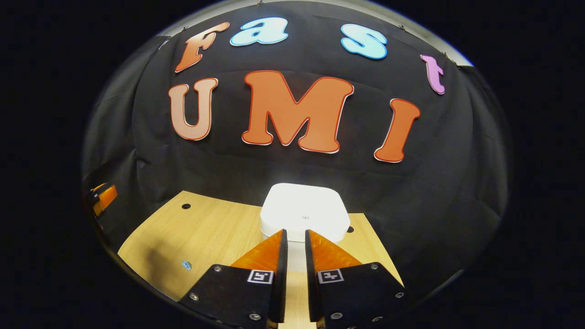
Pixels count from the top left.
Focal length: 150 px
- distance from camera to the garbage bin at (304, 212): 322 millimeters.
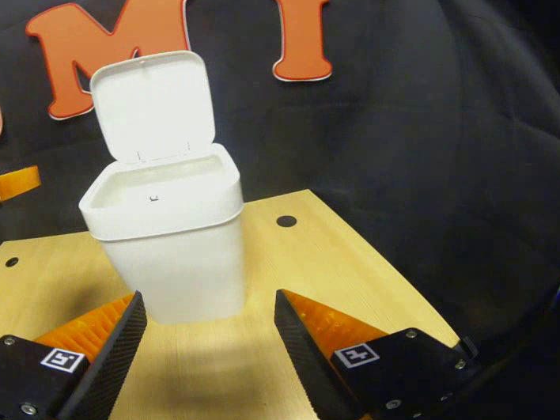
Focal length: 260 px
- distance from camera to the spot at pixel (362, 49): 532 millimeters.
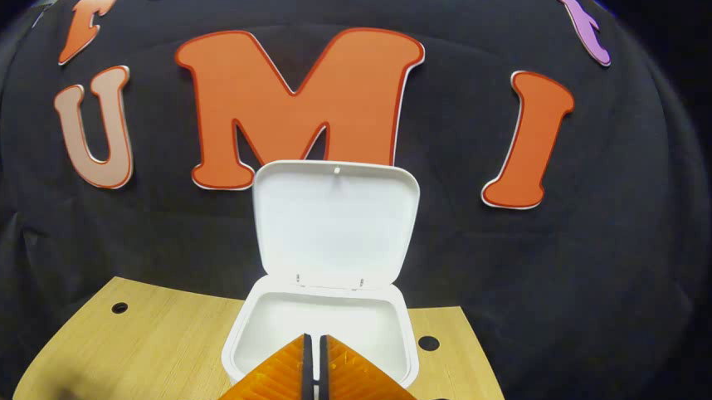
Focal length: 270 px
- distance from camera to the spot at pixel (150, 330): 445 millimeters.
